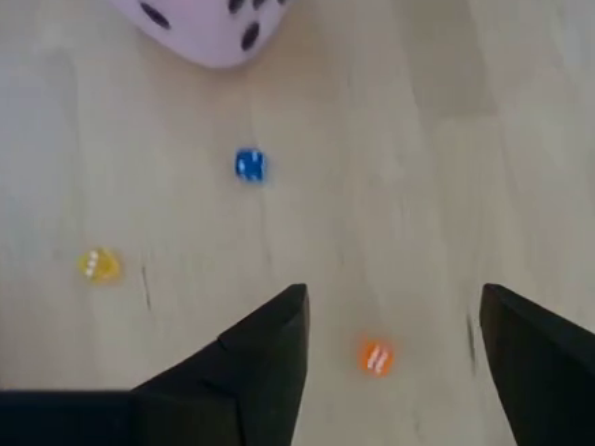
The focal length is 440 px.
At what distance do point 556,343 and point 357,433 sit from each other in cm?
18.1

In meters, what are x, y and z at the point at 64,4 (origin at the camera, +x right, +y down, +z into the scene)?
(-0.135, -0.128, 0.274)

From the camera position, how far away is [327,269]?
0.793 ft

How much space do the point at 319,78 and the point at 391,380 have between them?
0.178 metres

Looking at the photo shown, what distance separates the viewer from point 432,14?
10.70 inches

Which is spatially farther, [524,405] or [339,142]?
[339,142]

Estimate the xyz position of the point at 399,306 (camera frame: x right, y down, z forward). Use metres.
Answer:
(0.056, 0.046, 0.237)

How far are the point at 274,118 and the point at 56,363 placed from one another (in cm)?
17.1

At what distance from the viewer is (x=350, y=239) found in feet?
0.803

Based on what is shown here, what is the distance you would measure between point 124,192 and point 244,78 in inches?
3.69

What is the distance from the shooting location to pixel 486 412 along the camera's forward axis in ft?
0.740

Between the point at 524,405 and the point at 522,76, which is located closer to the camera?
the point at 524,405

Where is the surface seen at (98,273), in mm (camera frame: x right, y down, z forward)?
(-103, 27, 243)

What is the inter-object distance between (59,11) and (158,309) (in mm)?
184

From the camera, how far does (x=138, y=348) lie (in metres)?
0.235

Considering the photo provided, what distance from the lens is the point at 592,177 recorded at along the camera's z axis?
0.821 feet

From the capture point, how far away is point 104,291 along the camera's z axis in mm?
241

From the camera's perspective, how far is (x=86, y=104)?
262 mm

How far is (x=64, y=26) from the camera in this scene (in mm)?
271

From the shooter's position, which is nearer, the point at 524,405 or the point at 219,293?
the point at 524,405

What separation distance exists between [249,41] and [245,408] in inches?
8.70
